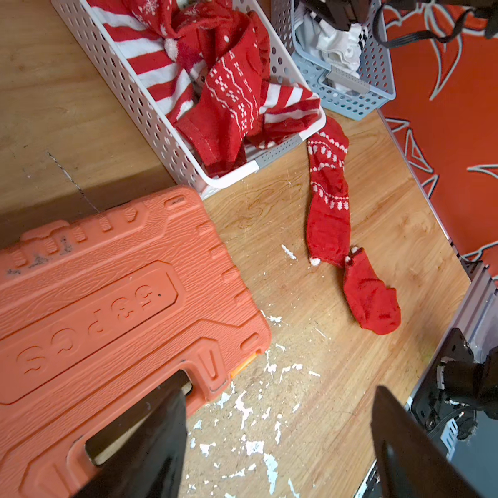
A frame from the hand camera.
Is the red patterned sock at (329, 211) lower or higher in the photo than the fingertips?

In the photo, the red patterned sock at (329, 211) appears higher than the fingertips.

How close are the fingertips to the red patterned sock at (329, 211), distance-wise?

Close to 0.376 m.

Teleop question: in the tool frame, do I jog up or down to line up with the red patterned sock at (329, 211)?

It's down.

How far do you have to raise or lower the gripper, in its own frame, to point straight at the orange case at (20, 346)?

Go 0.066 m down.

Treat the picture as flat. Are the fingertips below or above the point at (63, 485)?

In the picture, the fingertips are above the point at (63, 485).

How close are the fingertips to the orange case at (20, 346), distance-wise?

Close to 0.213 m.

